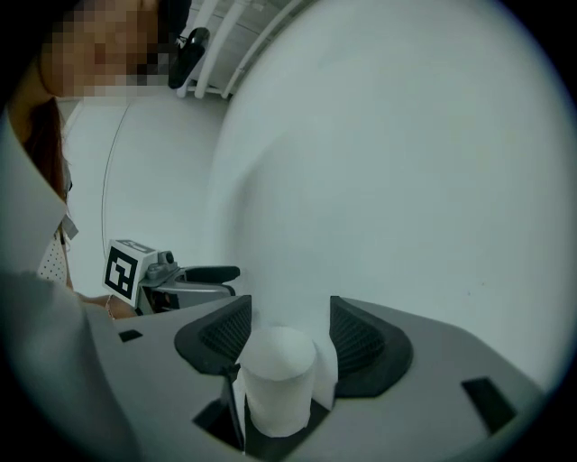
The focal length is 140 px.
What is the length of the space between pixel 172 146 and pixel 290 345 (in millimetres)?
1369

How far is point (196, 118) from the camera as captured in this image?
33.92 inches

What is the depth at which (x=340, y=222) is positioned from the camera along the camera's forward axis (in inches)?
4.32

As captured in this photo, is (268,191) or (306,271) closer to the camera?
(306,271)

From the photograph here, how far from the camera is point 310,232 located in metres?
0.135

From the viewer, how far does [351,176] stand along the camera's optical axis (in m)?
0.103

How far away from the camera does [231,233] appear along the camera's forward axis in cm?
33.2

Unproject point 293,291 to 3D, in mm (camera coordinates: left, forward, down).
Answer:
(-5, 147, 70)

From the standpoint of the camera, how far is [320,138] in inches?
5.10

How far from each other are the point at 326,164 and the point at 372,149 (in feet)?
0.149

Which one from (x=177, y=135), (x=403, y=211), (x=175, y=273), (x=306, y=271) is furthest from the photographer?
(x=177, y=135)

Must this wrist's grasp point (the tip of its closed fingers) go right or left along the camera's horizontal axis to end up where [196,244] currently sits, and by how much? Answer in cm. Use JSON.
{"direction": "left", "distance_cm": 69.4}

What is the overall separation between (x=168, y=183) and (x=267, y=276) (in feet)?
3.680

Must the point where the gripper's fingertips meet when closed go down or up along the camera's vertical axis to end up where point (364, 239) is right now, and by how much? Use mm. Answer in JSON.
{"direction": "up", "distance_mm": 46}

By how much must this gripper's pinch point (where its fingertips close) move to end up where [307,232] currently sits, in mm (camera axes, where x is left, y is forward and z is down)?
(-26, 31, -50)

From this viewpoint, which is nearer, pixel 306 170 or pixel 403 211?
pixel 403 211

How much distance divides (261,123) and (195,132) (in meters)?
1.120

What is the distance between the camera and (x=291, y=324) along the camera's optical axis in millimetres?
146

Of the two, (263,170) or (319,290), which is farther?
(263,170)

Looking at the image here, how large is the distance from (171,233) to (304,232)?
1089 millimetres

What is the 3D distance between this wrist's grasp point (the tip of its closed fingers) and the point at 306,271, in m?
0.039

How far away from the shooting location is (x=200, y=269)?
0.223 metres

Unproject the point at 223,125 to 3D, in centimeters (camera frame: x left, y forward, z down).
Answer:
(58.6, 96.9, -92.6)

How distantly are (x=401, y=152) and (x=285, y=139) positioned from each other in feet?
0.524

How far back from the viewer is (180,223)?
2.783 feet

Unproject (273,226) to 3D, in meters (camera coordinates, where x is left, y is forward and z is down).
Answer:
(0.021, 0.186, -0.005)

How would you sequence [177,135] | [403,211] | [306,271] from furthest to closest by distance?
[177,135] → [306,271] → [403,211]
